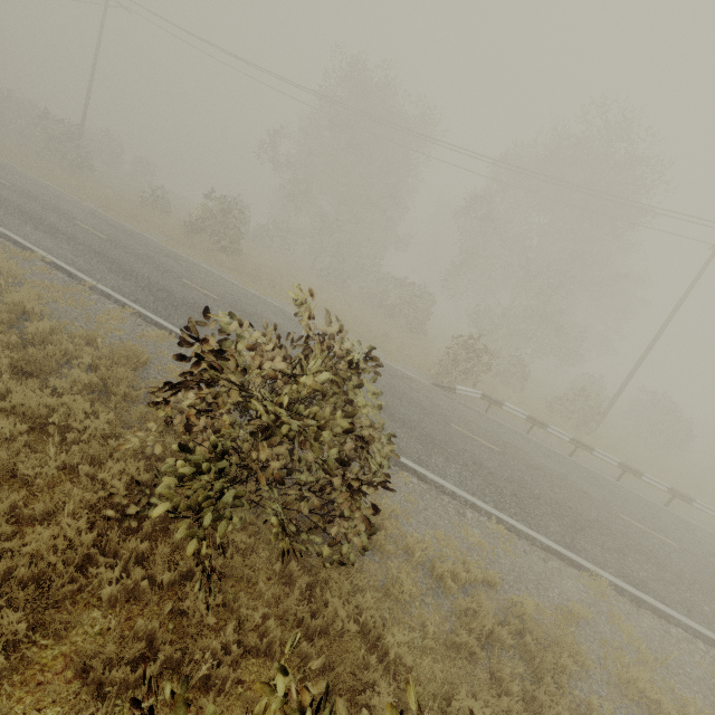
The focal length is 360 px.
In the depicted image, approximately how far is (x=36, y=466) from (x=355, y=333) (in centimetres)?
1476

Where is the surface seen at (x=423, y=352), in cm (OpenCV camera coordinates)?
(384, -29, 2064)

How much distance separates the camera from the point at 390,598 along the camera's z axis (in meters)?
5.54

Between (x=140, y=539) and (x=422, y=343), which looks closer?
(x=140, y=539)

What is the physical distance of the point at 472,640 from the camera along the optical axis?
5.11 metres

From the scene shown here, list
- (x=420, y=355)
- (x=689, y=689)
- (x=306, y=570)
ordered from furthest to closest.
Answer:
(x=420, y=355), (x=689, y=689), (x=306, y=570)

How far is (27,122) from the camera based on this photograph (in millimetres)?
29797

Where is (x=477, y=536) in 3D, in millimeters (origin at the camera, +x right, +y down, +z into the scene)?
(2589, 3866, 7707)

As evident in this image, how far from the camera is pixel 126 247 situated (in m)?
15.0

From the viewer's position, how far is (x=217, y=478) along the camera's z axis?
3.57 m

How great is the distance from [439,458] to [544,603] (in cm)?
379

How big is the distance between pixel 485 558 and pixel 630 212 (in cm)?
2562

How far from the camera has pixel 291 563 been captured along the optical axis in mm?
5203

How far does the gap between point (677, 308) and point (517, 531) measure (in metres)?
17.8

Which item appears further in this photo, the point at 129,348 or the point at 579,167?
the point at 579,167

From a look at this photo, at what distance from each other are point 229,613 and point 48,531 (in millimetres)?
2307

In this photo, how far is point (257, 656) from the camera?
13.9ft

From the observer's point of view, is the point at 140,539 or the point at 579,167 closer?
the point at 140,539

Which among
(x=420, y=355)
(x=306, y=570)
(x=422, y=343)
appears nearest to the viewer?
(x=306, y=570)

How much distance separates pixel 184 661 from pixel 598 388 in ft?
94.7

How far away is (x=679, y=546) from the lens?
1100 centimetres

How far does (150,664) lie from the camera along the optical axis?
3.79 m

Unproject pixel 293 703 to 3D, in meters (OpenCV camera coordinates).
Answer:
(-0.37, 1.97, 2.03)
